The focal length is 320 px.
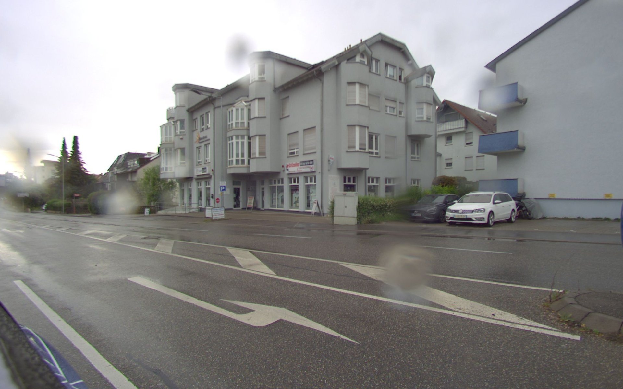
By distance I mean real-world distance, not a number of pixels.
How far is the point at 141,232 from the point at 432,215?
14149 mm

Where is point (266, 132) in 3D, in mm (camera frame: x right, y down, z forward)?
(-3084, -4508, 24745)

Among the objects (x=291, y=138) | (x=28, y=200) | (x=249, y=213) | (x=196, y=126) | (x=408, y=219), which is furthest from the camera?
(x=28, y=200)

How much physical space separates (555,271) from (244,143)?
2205 centimetres

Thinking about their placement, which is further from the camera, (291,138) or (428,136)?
(428,136)

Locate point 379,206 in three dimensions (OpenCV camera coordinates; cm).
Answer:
(376, 66, 1678)

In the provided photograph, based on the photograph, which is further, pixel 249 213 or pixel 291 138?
pixel 249 213

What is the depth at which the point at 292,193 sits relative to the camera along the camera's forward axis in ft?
82.4

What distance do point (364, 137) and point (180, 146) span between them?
755 inches

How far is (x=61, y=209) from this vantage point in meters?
50.5

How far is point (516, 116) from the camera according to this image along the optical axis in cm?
1910

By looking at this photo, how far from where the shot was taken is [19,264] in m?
8.02

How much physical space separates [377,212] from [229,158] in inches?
598

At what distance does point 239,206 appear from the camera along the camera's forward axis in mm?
28965

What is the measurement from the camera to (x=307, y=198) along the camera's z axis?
23.2m

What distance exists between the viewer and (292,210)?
79.9 feet

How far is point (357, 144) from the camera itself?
846 inches

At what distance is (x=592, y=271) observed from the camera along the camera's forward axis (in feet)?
53.9

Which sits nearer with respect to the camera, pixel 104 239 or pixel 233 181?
pixel 104 239

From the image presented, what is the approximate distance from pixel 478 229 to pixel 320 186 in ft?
34.8

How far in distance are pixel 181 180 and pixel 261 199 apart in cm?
1179

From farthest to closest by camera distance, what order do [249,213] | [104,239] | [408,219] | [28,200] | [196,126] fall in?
1. [28,200]
2. [196,126]
3. [249,213]
4. [408,219]
5. [104,239]

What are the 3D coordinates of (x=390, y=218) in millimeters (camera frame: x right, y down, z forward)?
(4454, 1278, 17196)
